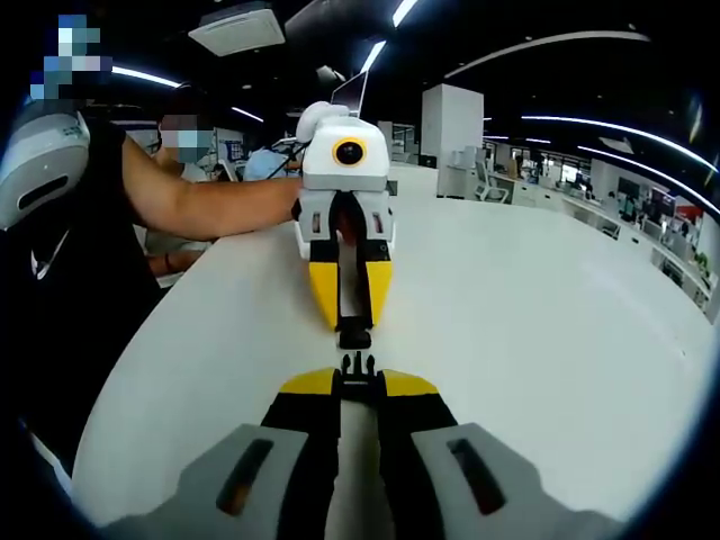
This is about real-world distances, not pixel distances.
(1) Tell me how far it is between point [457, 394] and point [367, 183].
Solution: 17.5 centimetres
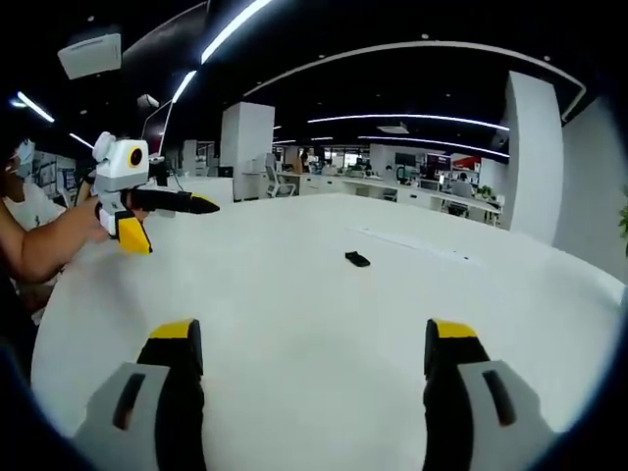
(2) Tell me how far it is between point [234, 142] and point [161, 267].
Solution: 501.7 centimetres
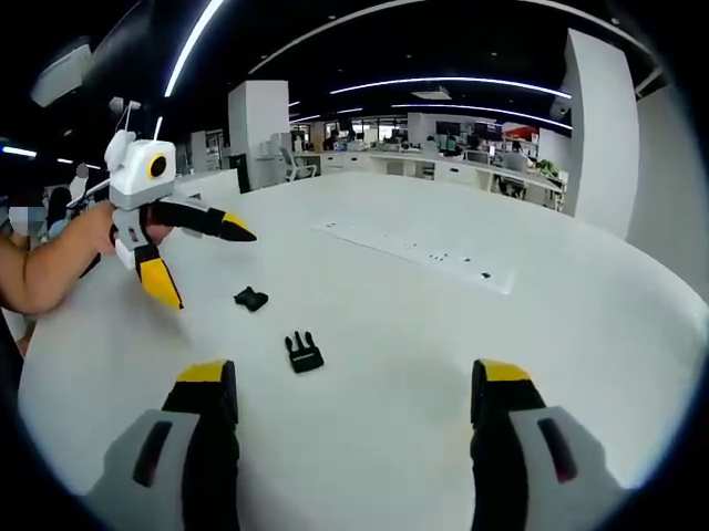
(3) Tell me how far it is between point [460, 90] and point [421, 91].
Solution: 96.2 centimetres
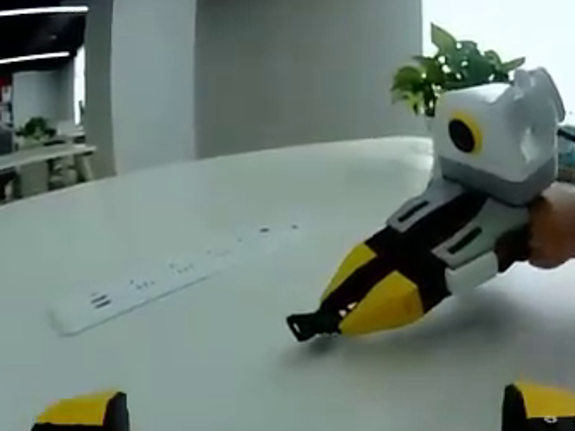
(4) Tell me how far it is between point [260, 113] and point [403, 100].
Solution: 230.7 centimetres
